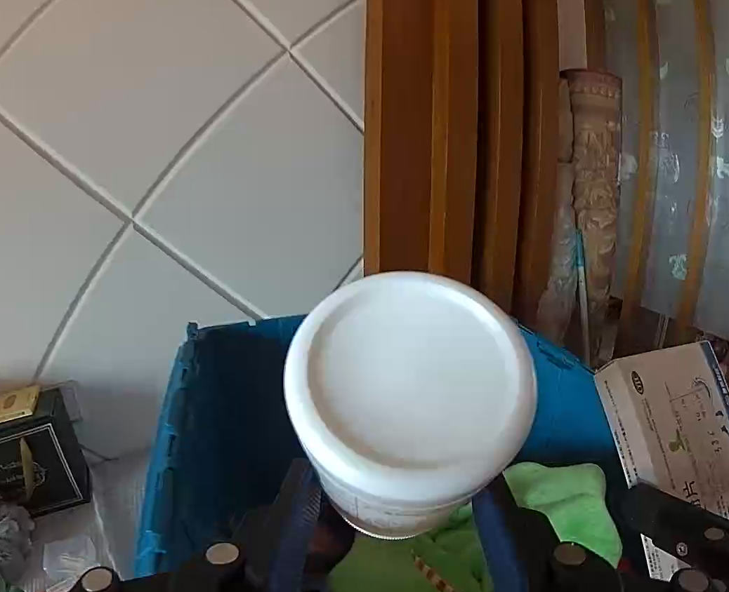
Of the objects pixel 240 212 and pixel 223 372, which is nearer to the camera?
pixel 223 372

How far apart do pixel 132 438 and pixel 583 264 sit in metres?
1.196

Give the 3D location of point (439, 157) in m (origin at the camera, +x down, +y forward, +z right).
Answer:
(-0.270, 0.794, 0.139)

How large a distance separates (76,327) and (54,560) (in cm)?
39.3

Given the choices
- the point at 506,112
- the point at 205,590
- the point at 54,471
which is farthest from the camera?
the point at 506,112

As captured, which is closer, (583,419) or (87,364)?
(583,419)

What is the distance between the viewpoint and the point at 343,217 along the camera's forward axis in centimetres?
86.9

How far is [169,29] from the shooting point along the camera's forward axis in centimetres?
59.8

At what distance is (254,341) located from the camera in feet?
1.821

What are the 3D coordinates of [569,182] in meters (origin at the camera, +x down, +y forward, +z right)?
(-0.324, 1.042, 0.539)

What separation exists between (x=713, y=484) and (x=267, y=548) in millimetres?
162

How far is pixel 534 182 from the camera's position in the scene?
36.49 inches

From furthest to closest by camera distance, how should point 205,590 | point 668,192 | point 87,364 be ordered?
point 668,192
point 87,364
point 205,590

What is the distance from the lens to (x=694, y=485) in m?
0.114

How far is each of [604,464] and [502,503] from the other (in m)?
0.337

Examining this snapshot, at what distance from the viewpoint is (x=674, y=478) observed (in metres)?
0.116

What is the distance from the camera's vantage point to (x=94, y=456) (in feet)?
2.239

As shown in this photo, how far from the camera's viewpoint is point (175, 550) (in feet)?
0.643

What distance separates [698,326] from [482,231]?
0.836 meters

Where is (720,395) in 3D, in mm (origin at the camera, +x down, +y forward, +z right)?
(36, 136, 153)

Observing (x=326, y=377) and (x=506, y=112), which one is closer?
(x=326, y=377)

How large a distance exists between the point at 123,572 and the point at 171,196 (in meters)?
0.600

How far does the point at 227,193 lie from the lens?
73.7 cm
